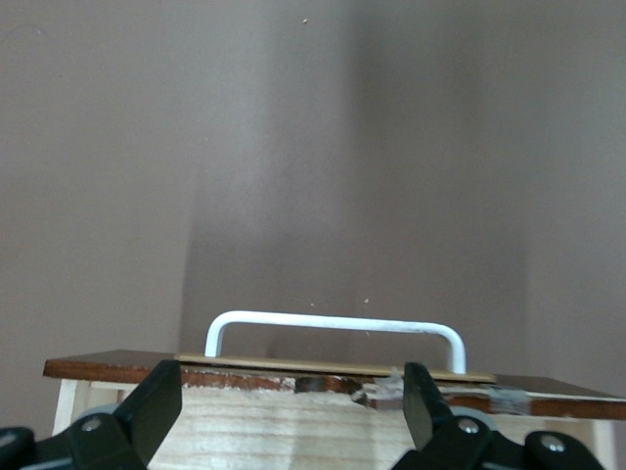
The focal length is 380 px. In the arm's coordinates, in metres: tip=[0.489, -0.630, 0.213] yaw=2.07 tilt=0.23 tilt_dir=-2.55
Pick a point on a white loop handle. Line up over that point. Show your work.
White loop handle: pixel (442, 332)
Where the gripper would land: (312, 332)
Offset right in the image ≈ 0.093 m
Offset up in the image ≈ 0.011 m
Image right, in the arm's axes = (cos(yaw), sin(yaw)) = (cos(2.07), sin(2.07)) = (-0.479, 0.878)
Image up, in the arm's axes = (-sin(yaw), cos(yaw)) = (-0.878, -0.479)
Move = offset right × image right + offset up × image up = 0.093 × (-0.479, 0.878) + 0.011 × (-0.878, -0.479) = (-0.054, 0.076) m
Target = tip + move = (0.489, -0.630) + (-0.054, 0.076) = (0.435, -0.554) m
Distance to move = √((-0.054)² + 0.076²) = 0.093 m
Lined up already (within 0.02 m)? 0.093 ≥ 0.02, so no
